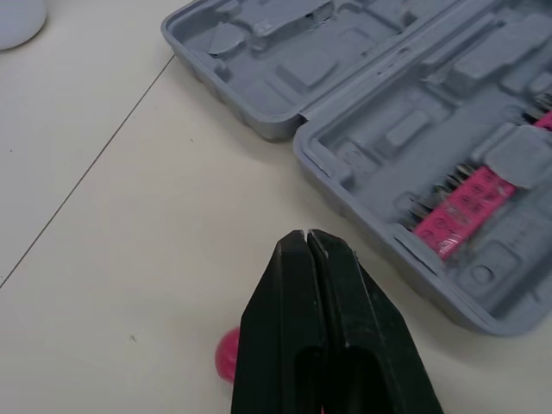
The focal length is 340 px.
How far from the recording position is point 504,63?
18.0cm

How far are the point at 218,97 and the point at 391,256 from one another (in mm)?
144

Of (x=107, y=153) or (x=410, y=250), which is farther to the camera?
(x=107, y=153)

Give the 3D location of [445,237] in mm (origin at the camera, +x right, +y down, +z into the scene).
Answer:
(69, 12, 141)

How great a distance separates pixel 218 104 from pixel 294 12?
0.273ft

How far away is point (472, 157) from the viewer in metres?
0.16

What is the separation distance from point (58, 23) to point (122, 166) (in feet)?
0.60

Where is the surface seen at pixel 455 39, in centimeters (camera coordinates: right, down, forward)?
(9.9, -9.4, 18.8)

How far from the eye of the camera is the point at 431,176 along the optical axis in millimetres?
164

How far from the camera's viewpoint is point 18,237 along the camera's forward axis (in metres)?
0.20

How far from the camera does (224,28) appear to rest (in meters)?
0.23

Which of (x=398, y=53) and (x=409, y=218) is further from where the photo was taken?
(x=398, y=53)

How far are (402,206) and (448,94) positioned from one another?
7.3cm

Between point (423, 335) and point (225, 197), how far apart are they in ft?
0.38

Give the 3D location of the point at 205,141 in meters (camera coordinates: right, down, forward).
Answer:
(-0.044, -0.041, 0.205)

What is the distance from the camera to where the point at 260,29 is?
220 mm

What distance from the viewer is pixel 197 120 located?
214mm

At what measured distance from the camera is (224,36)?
0.23m

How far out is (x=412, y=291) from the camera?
0.486 ft

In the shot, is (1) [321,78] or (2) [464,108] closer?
(2) [464,108]

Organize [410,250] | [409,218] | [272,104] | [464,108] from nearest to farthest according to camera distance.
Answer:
[410,250]
[409,218]
[464,108]
[272,104]

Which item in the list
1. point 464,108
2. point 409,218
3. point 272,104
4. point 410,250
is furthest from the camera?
point 272,104

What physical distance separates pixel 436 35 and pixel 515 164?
0.08 metres
